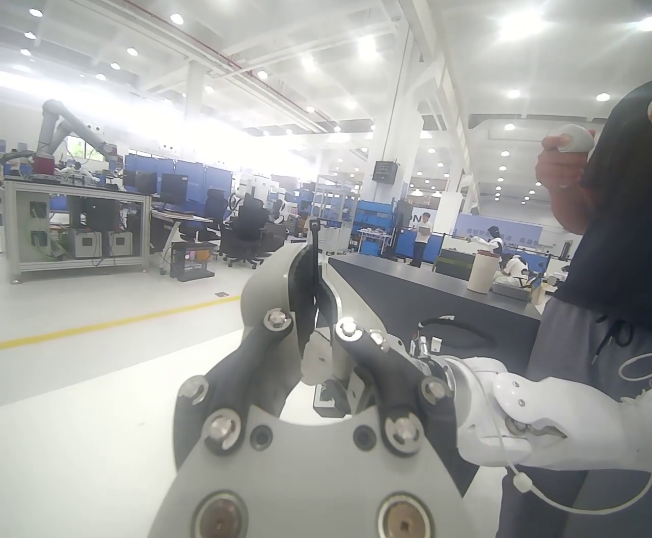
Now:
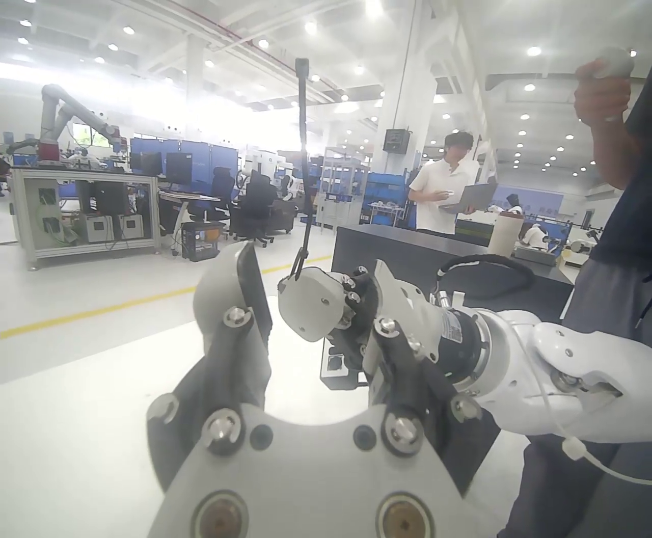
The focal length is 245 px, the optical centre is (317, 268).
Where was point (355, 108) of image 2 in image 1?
[346, 139]
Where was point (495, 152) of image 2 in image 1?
[478, 185]
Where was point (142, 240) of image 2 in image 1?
[130, 258]
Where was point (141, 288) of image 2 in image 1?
[126, 306]
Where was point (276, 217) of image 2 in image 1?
[267, 240]
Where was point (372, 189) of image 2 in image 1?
[361, 216]
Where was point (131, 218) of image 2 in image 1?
[121, 235]
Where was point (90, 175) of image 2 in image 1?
[84, 191]
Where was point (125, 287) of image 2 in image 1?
[109, 305]
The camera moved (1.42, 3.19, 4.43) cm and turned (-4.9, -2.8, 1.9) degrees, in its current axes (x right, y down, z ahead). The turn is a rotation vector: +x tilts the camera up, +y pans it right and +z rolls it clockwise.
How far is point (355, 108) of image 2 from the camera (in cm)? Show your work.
In image 1: (346, 139)
Lens distortion: small
With the camera's turn undone = (346, 139) rotated by (4.9, 2.8, -1.9) degrees = (355, 109)
Parallax in y = 109 - 108 = 1 px, too small to triangulate
Estimated depth ≈ 745.9 cm
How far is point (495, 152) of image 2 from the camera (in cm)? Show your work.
In image 1: (478, 185)
Lens distortion: too large to triangulate
Estimated depth ≈ 746.5 cm
